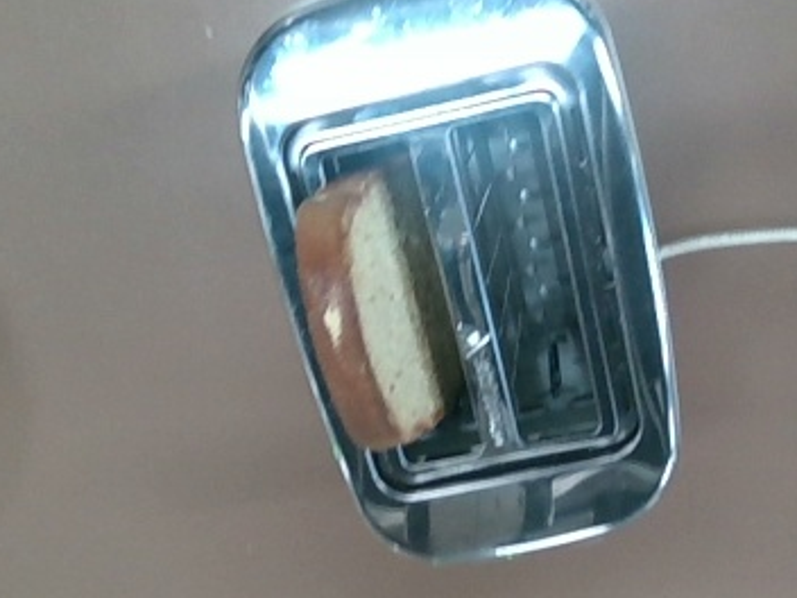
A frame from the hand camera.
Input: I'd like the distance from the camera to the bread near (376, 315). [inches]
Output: 12.9
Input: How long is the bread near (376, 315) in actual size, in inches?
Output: 4.1
